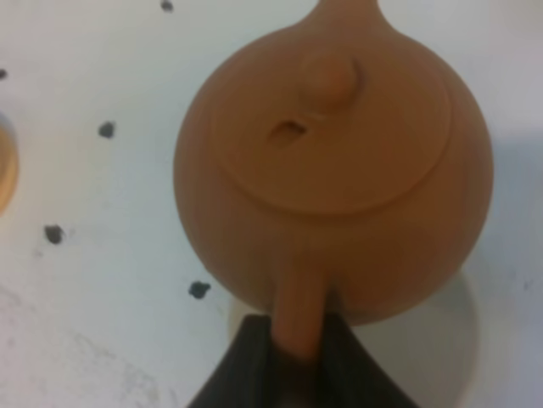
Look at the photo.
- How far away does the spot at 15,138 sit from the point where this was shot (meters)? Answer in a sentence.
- The camera is separated from the spot at 15,138 by 0.286 m.
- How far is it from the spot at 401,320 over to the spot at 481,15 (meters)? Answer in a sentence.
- The spot at 401,320 and the spot at 481,15 are 0.167 m apart.
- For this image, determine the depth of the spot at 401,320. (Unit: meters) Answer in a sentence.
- Along the camera's viewing axis, the spot at 401,320 is 0.234 m out.
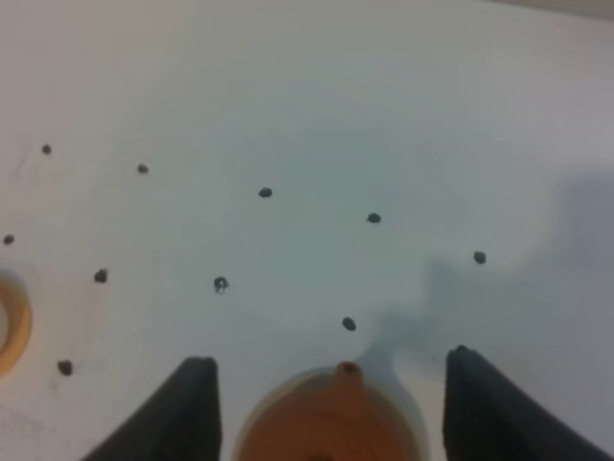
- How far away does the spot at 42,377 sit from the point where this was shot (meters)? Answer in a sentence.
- The camera is separated from the spot at 42,377 by 0.372 m.
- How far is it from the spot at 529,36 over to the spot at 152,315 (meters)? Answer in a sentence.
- The spot at 529,36 and the spot at 152,315 are 0.332 m apart.
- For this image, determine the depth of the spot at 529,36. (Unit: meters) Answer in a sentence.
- Along the camera's viewing axis, the spot at 529,36 is 0.432 m out.
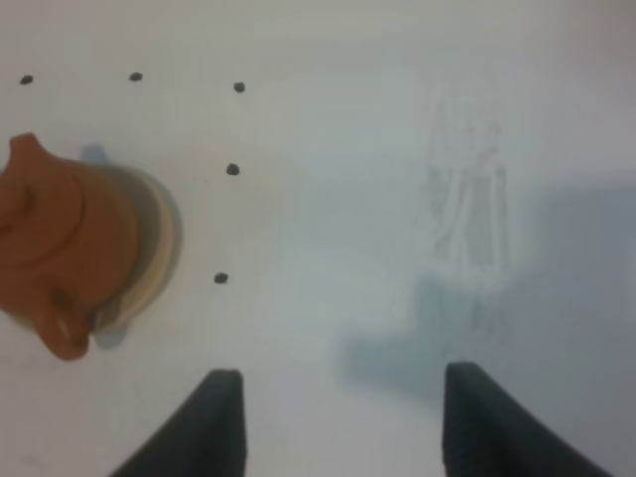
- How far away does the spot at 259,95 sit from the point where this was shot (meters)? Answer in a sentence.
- The camera is separated from the spot at 259,95 by 0.398 m.
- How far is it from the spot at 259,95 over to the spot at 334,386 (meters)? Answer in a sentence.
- The spot at 259,95 and the spot at 334,386 are 0.194 m apart.
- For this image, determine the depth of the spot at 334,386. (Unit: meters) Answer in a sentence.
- Along the camera's viewing axis, the spot at 334,386 is 0.323 m out.
